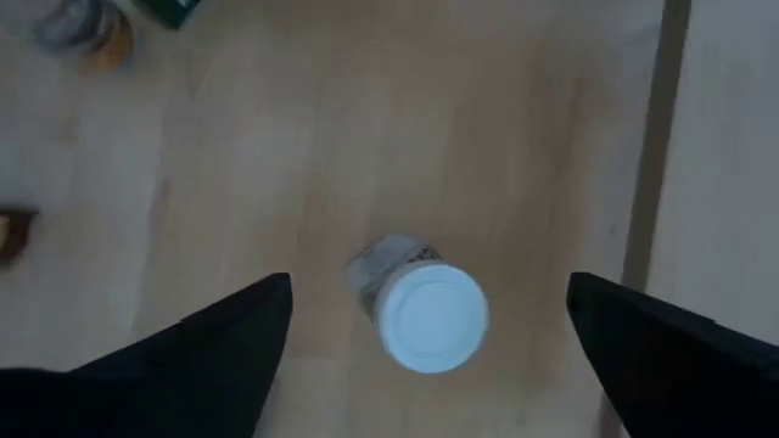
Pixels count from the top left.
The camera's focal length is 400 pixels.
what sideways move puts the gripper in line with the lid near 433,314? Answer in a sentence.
Compared with the fingertips, the lid near 433,314 sits off to the side by 0.6 cm to the right.
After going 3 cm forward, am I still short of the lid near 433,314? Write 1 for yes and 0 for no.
1
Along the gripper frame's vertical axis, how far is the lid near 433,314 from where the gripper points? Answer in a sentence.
To line the gripper up with the lid near 433,314 in its own frame, it must move 3.8 cm down.
